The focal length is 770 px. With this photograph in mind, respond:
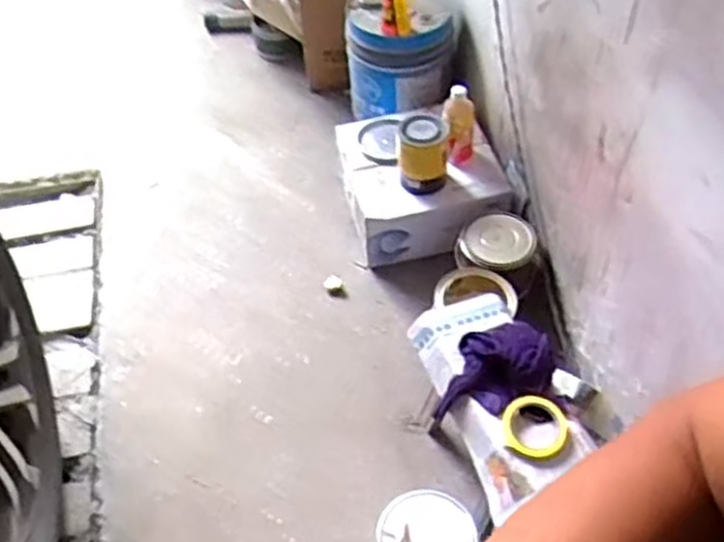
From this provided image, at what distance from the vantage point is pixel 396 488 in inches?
55.20

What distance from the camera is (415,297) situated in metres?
1.711

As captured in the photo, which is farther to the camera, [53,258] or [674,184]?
[53,258]

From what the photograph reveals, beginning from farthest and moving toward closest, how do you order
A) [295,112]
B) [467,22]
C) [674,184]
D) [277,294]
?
[295,112] → [467,22] → [277,294] → [674,184]

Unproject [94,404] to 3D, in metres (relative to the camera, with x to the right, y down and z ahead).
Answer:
(-0.534, 0.265, 1.564)

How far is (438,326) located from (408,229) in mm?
386

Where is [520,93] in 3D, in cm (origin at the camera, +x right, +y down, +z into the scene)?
(33.6, -37.7, 161.4)

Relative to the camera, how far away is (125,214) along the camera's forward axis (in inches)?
74.19

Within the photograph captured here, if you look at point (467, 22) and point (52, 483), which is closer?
point (52, 483)

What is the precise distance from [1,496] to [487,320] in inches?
32.42

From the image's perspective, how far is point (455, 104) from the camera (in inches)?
63.46

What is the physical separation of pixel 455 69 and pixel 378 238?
0.492m

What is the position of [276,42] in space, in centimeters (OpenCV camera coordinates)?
(-25.1, -67.1, 224.4)

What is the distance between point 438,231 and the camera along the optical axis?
5.584 feet

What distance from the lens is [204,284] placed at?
174.8 cm

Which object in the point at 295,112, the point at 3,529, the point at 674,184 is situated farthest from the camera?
the point at 295,112

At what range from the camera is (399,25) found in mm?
1695

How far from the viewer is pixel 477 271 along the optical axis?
60.72 inches

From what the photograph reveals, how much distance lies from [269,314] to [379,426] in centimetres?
35.5

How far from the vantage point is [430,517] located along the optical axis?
1194 millimetres

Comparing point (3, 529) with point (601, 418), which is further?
point (601, 418)

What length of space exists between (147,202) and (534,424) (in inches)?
44.66

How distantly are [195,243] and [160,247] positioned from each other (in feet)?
0.261
